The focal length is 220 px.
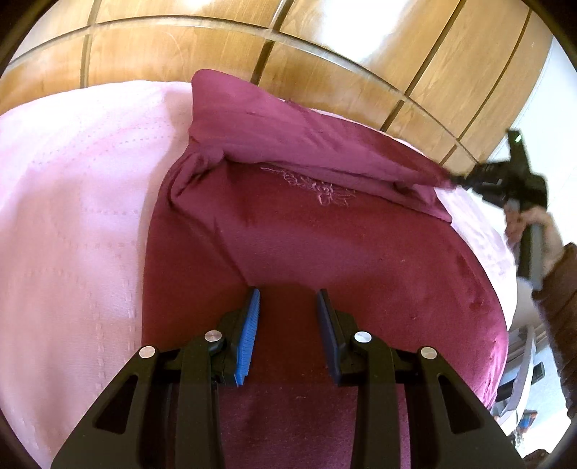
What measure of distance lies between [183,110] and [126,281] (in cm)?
22.0

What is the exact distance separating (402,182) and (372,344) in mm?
224

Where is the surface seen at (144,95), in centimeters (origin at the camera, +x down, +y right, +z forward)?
(-20.0, -20.3, 21.5)

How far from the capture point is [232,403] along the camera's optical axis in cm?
7.8

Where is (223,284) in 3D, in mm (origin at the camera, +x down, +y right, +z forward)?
(26, -35, 117)

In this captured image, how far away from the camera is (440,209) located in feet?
0.93

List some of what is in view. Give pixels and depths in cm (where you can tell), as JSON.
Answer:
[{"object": "wooden panelled headboard", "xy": [252, 47], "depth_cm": 33.4}, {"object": "maroon garment", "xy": [325, 245], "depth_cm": 15.9}, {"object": "pink bedspread", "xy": [72, 202]}]

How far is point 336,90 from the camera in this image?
1.513 feet

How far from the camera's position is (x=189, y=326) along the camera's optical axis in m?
0.10

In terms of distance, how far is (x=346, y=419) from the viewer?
83mm

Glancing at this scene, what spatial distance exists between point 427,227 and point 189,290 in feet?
0.90

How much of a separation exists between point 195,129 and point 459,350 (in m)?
0.30

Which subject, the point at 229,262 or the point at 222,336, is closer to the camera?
the point at 222,336

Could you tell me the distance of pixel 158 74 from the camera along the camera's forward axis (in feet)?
1.02

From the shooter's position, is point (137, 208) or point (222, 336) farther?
point (137, 208)

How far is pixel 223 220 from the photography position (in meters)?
0.14

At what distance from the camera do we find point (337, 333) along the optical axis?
82mm

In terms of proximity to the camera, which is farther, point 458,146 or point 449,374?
point 458,146
